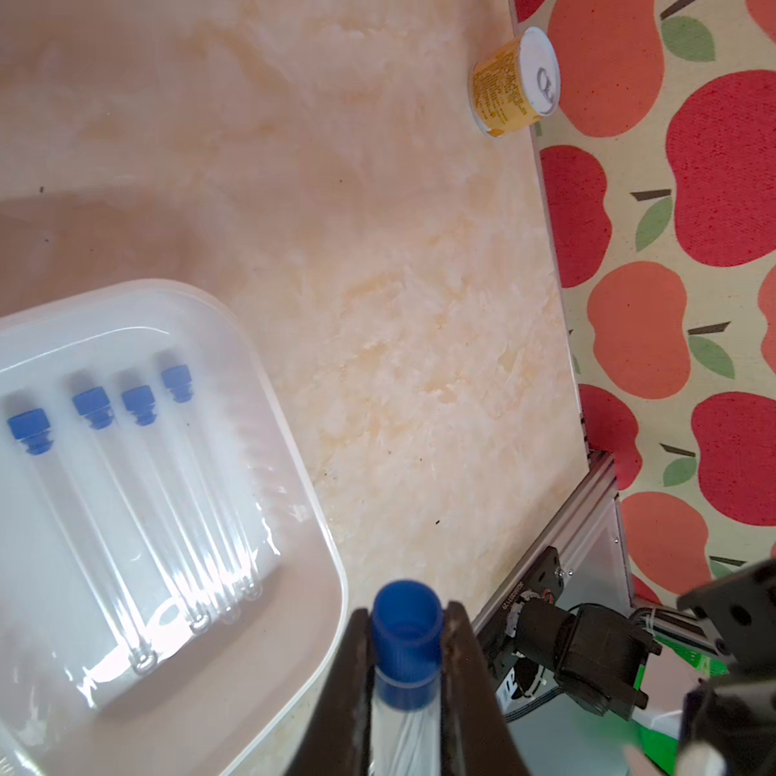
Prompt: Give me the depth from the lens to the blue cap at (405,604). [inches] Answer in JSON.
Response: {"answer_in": 3.5}

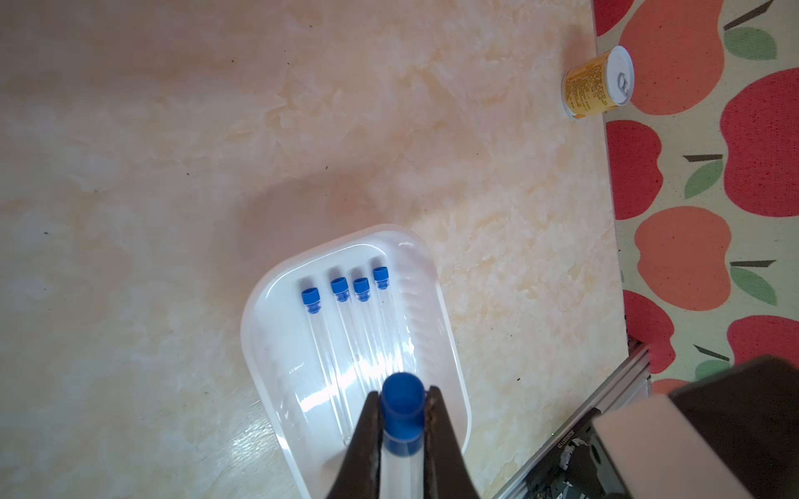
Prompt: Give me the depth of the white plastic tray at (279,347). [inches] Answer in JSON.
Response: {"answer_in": 10.1}

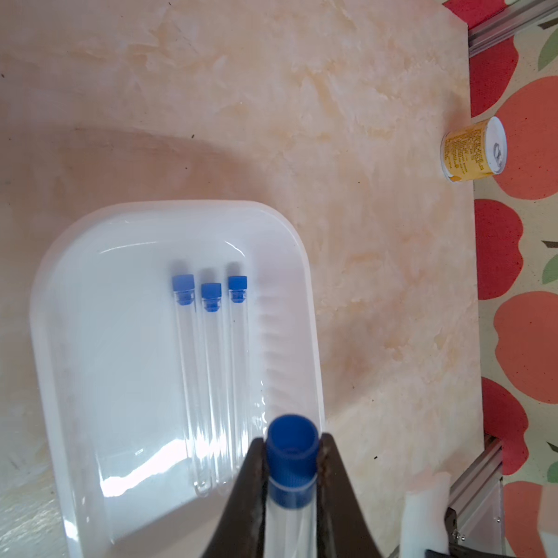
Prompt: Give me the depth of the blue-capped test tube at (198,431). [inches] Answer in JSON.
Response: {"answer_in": 9.7}

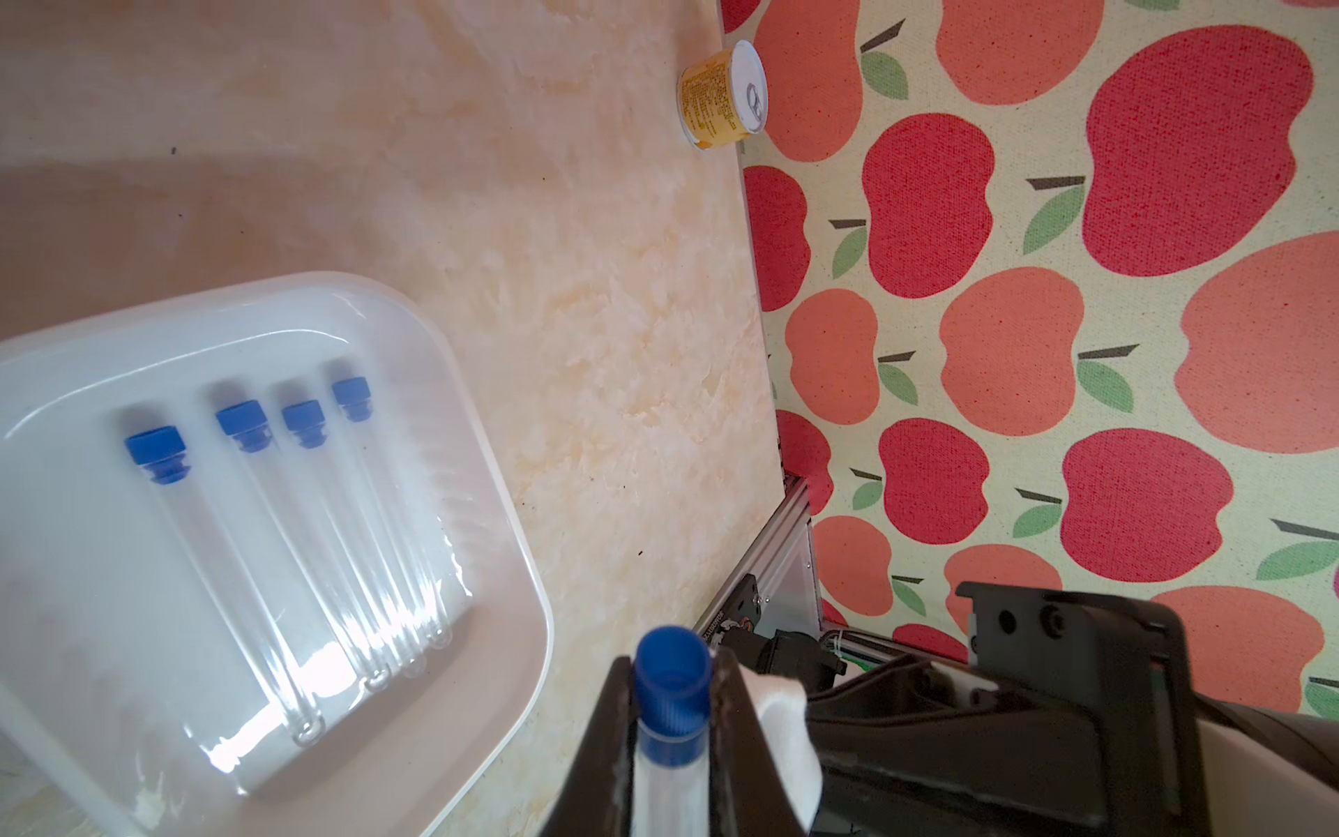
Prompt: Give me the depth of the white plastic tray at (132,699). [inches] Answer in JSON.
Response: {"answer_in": 7.6}

